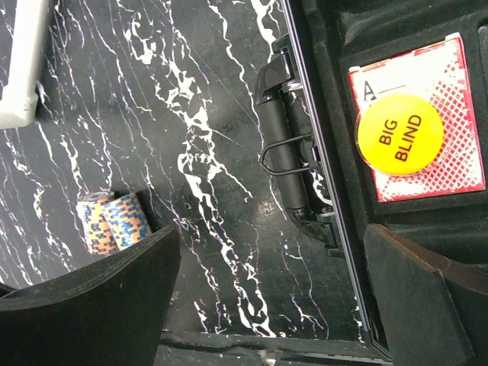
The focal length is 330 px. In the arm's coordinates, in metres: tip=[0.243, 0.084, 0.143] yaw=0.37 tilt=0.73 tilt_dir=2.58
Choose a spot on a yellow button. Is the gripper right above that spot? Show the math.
Yellow button: at (399, 140)
Where the gripper would land: (330, 183)
Gap right in the image ≈ 0.038 m
Gap up in the image ≈ 0.030 m
Image right, in the arm's axes = (cos(yaw), sin(yaw)) = (cos(0.37), sin(0.37)) = (0.932, 0.362)
Image up, in the arm's axes = (-sin(yaw), cos(yaw)) = (-0.362, 0.932)
Move = gap right × image right + gap up × image up = 0.038 × (0.932, 0.362) + 0.030 × (-0.362, 0.932) = (0.025, 0.042) m
New position = tip + move = (0.243, 0.084) + (0.025, 0.042) = (0.268, 0.126) m
Distance to move = √(0.025² + 0.042²) = 0.049 m
Lined up (within 0.02 m)? 0.049 ≥ 0.02, so no
